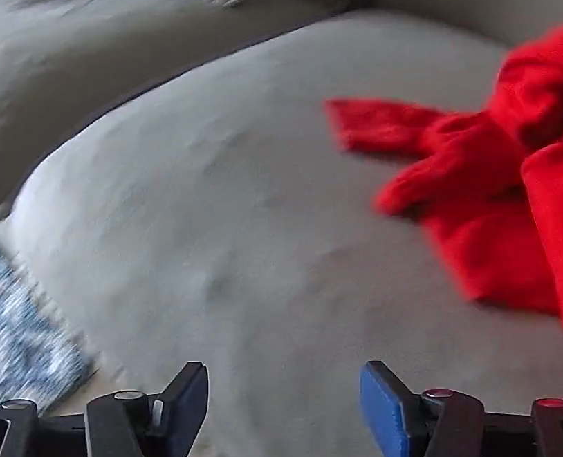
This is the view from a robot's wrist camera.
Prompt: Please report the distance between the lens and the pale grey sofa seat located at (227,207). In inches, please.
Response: I'd estimate 12.9 inches.

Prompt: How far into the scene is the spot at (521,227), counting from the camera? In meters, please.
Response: 0.305 meters, roughly.

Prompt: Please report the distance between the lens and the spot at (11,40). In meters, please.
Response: Close to 0.532 meters.

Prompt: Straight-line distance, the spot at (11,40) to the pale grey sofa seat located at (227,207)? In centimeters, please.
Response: My estimate is 41.8 centimeters.

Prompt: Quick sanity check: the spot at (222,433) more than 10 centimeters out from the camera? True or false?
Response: true

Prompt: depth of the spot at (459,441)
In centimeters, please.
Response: Estimated at 8.1 centimeters.

